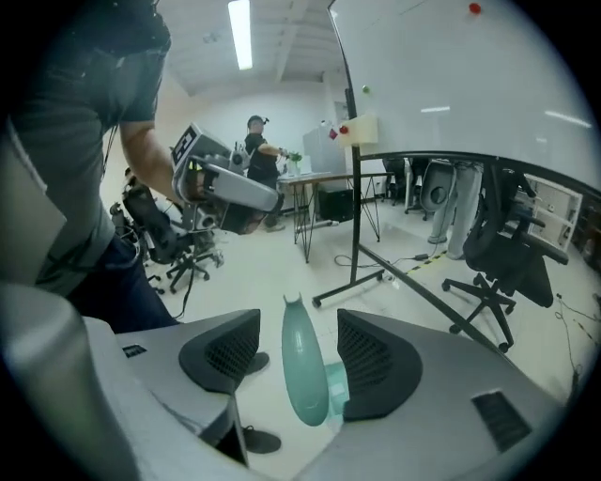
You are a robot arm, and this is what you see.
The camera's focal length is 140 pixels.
Q1. Point to a pale floor.
A1. <273, 273>

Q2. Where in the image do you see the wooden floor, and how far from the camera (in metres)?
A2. I'd need a view that shows the wooden floor, and this one doesn't.

Q3. What depth does the camera see the surface at <317, 200> at?
A3. approximately 2.71 m

